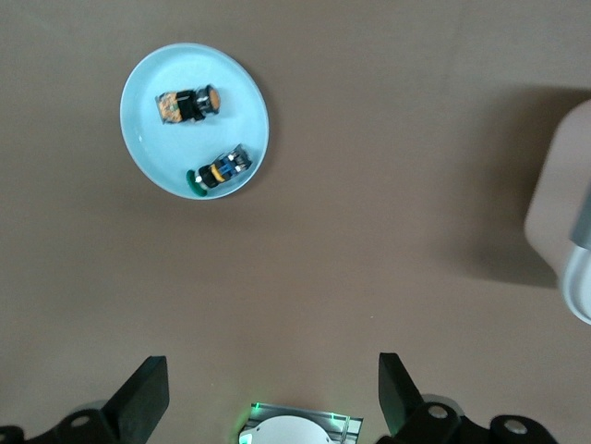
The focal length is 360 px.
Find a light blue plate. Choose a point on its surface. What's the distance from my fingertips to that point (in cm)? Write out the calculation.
Where the fingertips would meet: pixel (275, 361), depth ~ 16.4 cm
Light blue plate: pixel (164, 150), depth ~ 46.1 cm
Forward = object depth - fingertip depth = 46.1 - 16.4 = 29.7 cm
Right of the fingertips ~ -16.2 cm
Down from the fingertips ~ -16.0 cm
Straight-line distance = sqrt(forward**2 + right**2 + down**2) = sqrt(29.7**2 + (-16.2)**2 + (-16.0)**2) = 37.4 cm
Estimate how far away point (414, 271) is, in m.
0.501
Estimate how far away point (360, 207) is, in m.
0.472
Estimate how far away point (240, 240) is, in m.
0.504
